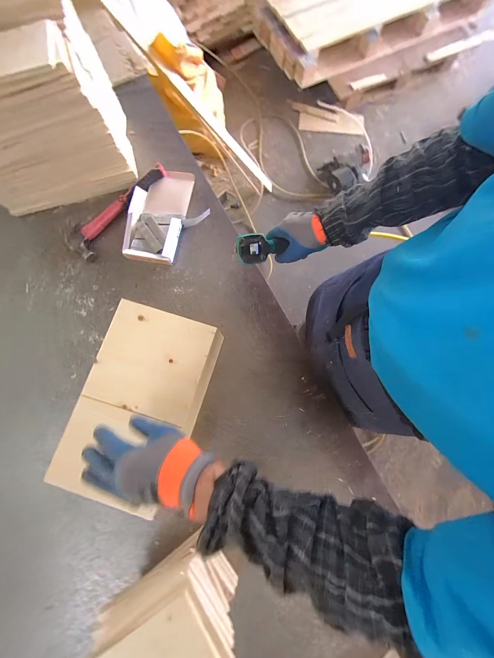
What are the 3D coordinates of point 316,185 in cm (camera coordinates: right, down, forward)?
(43.3, -89.6, 153.8)

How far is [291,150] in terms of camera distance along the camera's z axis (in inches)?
62.56

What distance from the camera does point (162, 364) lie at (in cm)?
47.0

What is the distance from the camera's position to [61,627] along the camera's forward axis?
50.0cm

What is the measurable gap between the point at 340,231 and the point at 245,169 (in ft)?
4.22

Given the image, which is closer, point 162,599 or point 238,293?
point 162,599

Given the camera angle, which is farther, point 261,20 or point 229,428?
point 261,20

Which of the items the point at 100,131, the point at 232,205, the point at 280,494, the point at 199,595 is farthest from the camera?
the point at 232,205

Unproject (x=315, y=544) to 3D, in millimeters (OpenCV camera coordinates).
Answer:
(70, 219, 249)

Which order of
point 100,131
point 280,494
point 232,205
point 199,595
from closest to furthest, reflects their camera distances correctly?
point 280,494
point 199,595
point 100,131
point 232,205

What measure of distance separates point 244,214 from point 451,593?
1638 millimetres

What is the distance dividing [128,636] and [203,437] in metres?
0.29

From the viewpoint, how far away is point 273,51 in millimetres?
1629

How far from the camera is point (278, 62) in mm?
1640

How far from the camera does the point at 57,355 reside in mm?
611

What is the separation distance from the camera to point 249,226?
152.1 cm

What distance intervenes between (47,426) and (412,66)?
9.344ft

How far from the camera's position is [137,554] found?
52.2cm

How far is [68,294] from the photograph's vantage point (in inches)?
25.08

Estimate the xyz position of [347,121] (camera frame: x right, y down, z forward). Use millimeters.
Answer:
(665, -1369, 1620)

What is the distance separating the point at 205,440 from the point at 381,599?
1.299 ft

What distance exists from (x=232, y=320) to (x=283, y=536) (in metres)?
0.43

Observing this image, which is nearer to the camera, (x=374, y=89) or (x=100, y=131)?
(x=100, y=131)
